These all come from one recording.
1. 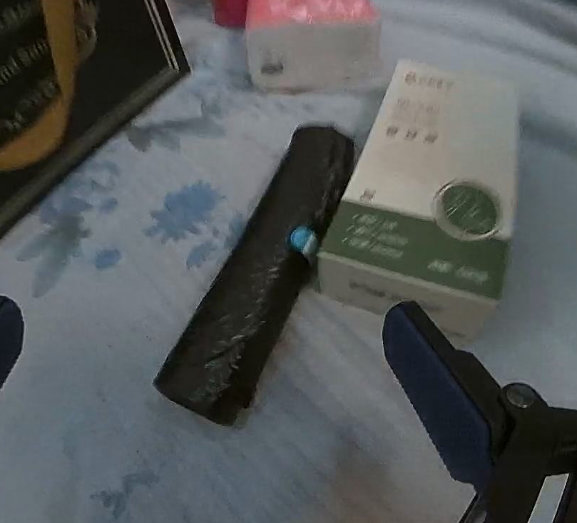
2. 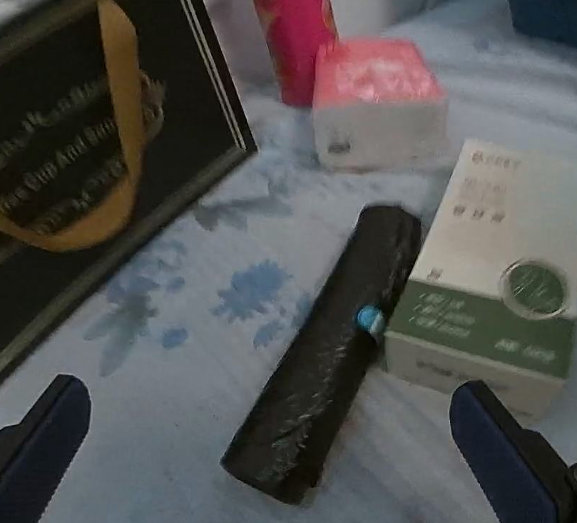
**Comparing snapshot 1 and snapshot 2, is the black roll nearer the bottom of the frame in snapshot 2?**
yes

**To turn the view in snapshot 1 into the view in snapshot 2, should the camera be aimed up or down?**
up

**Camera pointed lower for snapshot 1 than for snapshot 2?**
yes

